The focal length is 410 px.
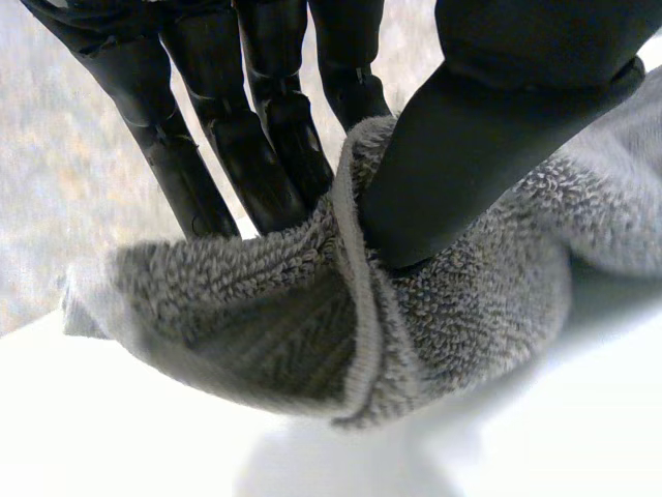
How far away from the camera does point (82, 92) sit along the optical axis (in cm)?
54.3

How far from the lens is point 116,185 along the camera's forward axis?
58.2 cm

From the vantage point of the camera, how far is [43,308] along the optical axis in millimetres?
583

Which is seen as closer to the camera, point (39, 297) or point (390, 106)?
point (39, 297)

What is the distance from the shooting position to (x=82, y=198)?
1.871ft

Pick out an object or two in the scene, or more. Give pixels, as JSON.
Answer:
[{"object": "towel", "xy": [311, 322]}]

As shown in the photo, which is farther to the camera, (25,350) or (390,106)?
(390,106)

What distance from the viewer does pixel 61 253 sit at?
0.58m

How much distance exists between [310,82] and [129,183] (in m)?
0.32

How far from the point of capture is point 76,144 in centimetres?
55.3

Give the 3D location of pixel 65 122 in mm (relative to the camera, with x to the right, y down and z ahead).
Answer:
(-360, -175, 543)

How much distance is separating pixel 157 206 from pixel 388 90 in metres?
0.43

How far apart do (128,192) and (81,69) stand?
169 mm

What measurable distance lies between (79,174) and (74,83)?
0.12 meters

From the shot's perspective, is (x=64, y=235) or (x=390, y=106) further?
(x=390, y=106)

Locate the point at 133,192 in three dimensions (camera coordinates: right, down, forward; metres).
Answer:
(-0.290, -0.088, 0.592)

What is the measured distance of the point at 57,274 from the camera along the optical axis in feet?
1.91

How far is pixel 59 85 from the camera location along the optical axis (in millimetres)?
532
